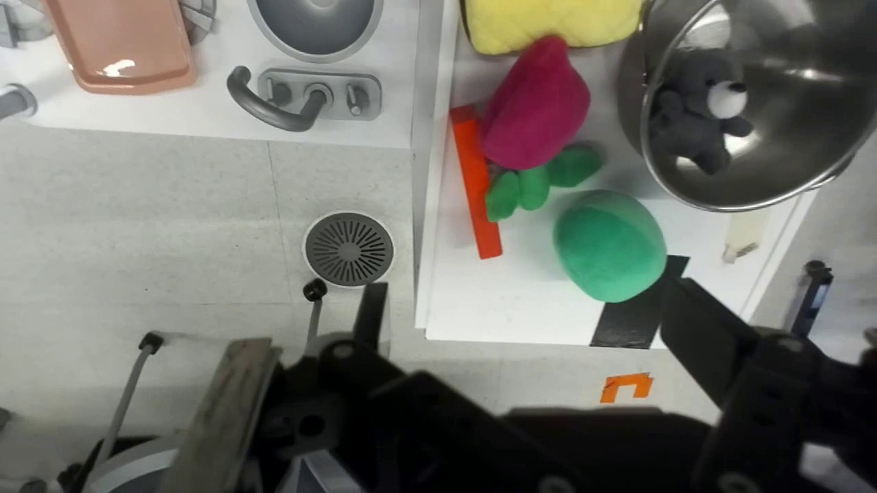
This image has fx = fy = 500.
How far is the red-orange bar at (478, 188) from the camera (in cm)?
30.4
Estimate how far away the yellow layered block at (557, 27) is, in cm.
23.1
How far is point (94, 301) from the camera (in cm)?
137.5
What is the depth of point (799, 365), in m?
0.108
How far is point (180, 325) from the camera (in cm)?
142.7
